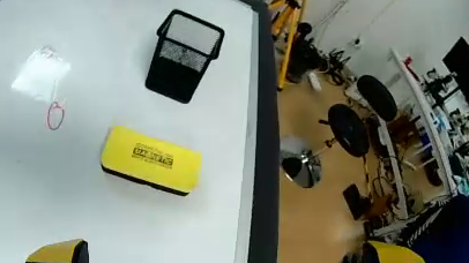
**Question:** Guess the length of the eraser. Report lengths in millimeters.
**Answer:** ~113 mm

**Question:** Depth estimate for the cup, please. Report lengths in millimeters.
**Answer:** ~272 mm

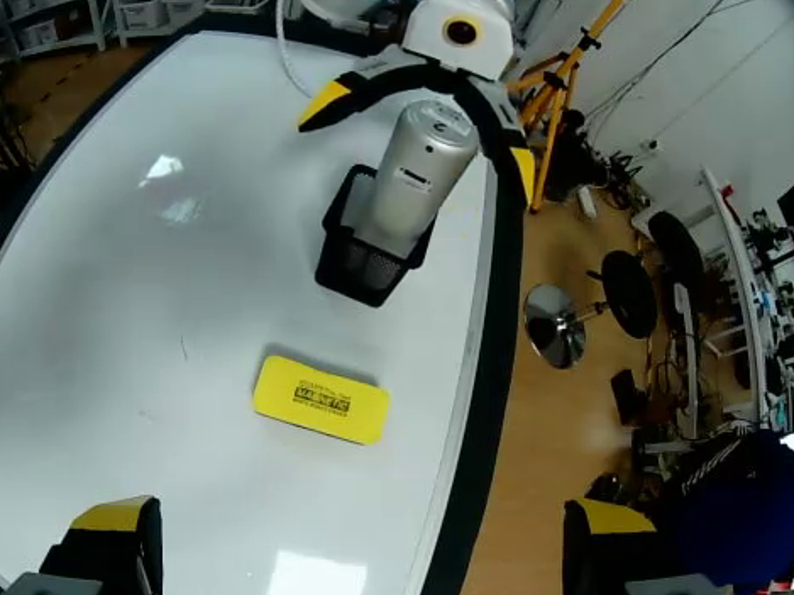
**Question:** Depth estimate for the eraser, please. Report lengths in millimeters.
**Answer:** ~287 mm

